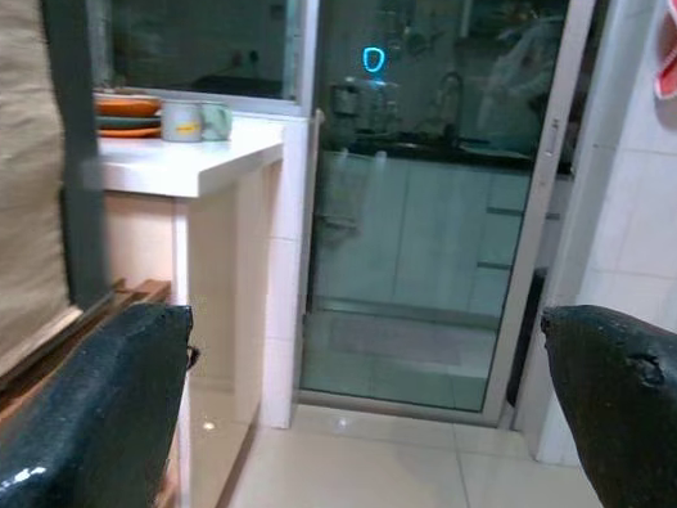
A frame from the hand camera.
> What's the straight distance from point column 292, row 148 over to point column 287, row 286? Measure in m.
roughly 0.311 meters
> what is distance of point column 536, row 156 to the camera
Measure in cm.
roughly 126.3 centimeters
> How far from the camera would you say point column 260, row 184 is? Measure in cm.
roughly 104.1 centimeters
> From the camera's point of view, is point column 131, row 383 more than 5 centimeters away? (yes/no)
yes
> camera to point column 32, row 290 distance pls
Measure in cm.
roughly 45.9 centimeters
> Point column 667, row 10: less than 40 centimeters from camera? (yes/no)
no
